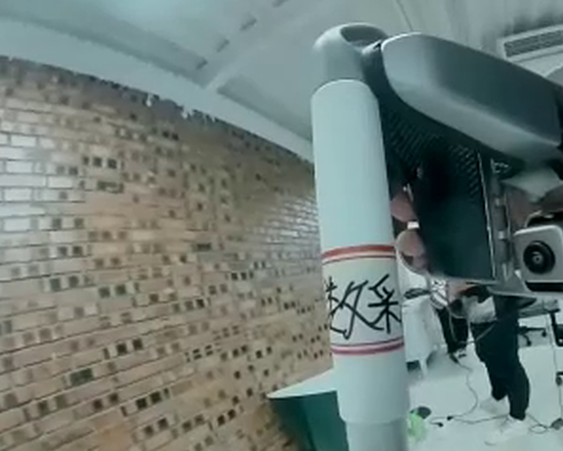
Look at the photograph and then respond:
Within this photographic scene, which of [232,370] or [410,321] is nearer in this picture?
[232,370]

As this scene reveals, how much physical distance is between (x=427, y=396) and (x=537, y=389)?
941 millimetres

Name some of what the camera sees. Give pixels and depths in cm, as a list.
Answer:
- upright white pole (359, 404): 7.4 cm

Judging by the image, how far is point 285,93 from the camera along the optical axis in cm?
263.8

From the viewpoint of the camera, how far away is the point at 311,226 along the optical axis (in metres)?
2.582

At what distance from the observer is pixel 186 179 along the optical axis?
1749 mm

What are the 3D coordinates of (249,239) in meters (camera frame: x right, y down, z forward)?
(-0.210, 0.090, 1.960)

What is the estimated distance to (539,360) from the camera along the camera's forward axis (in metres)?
1.669

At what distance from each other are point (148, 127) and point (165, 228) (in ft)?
1.918

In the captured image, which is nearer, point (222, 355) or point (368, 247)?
point (368, 247)

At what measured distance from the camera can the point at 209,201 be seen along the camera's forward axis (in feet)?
5.990

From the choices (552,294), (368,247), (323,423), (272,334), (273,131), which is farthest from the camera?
(273,131)

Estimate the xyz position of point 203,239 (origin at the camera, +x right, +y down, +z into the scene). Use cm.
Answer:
(-43.4, 7.1, 168.9)

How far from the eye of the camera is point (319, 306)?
2.239 meters

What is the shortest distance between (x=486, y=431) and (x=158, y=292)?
6.569 ft

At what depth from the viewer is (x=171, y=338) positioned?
1.316 meters

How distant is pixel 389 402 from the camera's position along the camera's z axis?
2.78 inches

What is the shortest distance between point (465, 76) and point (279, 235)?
212.6 cm
